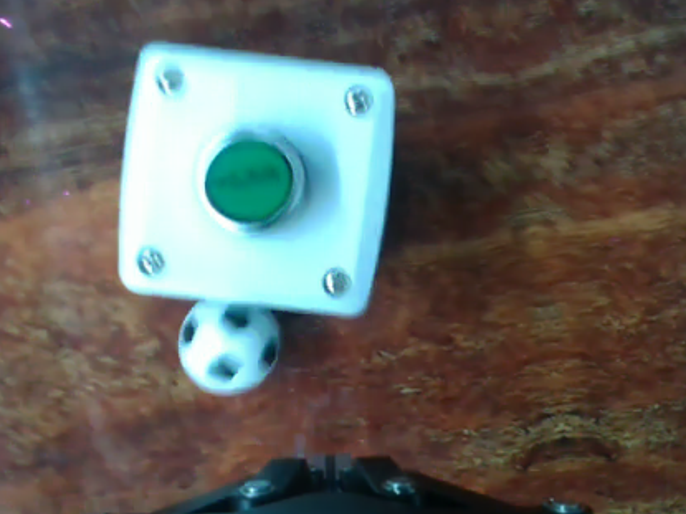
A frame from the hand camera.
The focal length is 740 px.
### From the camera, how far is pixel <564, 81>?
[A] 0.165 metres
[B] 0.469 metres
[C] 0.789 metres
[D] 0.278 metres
D

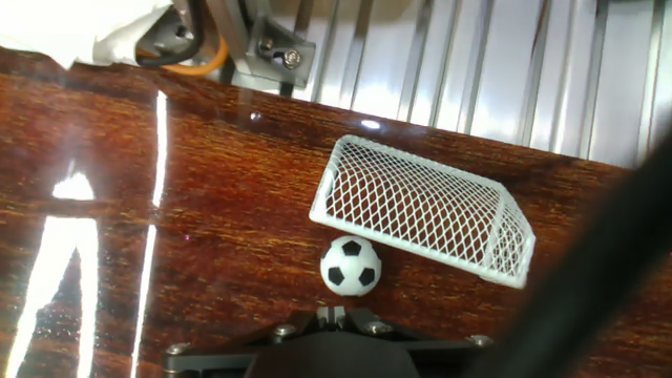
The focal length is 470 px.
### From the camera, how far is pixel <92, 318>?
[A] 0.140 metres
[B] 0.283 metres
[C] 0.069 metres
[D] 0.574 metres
B

